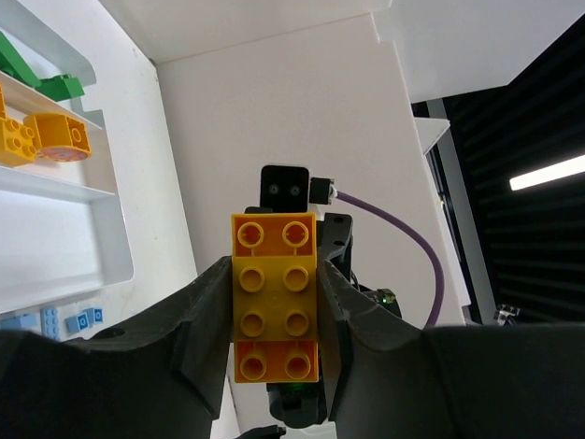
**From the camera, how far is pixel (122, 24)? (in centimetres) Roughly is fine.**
It's roughly 69 cm from the lens.

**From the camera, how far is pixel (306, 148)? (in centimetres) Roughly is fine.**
It's roughly 82 cm from the lens.

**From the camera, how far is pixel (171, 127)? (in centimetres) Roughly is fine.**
It's roughly 83 cm from the lens.

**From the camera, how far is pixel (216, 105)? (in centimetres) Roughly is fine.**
It's roughly 83 cm from the lens.

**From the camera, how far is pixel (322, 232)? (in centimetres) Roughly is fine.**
It's roughly 25 cm from the lens.

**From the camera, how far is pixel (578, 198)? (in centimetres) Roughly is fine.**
It's roughly 256 cm from the lens.

